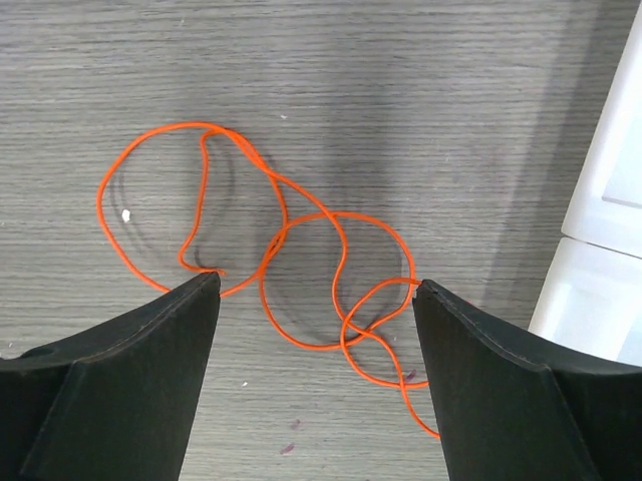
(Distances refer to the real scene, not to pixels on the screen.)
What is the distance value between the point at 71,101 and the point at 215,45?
6.4 centimetres

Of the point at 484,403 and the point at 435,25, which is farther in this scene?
the point at 435,25

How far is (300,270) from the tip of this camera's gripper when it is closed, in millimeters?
27

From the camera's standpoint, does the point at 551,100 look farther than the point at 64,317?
No

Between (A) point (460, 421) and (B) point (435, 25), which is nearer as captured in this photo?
(A) point (460, 421)

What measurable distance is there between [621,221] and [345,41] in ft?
0.38

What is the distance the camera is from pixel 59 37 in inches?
6.07

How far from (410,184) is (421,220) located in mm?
16

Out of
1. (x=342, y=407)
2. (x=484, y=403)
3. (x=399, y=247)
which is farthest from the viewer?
(x=342, y=407)

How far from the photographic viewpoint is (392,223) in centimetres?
16.9

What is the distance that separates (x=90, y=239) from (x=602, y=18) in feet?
0.75

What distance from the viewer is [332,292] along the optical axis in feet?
0.57

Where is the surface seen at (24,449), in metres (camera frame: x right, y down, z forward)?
(-0.044, 0.031, 0.058)

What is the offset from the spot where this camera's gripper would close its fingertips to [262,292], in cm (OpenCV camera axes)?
(-2.4, 0.5, 2.7)

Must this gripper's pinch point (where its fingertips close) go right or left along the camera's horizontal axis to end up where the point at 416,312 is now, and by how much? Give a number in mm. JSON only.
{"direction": "right", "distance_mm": 38}

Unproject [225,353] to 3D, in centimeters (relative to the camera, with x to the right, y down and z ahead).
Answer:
(-4.6, 5.4, 18.6)

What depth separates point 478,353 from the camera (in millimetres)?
90

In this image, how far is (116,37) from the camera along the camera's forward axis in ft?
0.50

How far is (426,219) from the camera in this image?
0.17 meters

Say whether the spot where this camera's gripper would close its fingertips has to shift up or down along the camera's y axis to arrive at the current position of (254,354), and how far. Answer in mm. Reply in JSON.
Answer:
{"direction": "down", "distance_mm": 36}

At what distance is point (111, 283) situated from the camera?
179 mm

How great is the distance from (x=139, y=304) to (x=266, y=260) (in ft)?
0.21

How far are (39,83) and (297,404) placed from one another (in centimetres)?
18.1

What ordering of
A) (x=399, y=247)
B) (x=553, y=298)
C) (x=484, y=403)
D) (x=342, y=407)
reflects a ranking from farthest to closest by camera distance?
(x=342, y=407)
(x=399, y=247)
(x=553, y=298)
(x=484, y=403)

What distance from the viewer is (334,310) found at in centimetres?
17.9

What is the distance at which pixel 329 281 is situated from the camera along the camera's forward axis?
176mm

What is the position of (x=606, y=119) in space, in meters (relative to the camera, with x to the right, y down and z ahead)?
(0.097, -0.041, 0.133)
